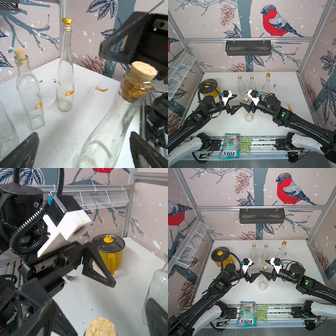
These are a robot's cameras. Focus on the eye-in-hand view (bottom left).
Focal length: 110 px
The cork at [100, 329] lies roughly 17 millimetres from the fingertips.
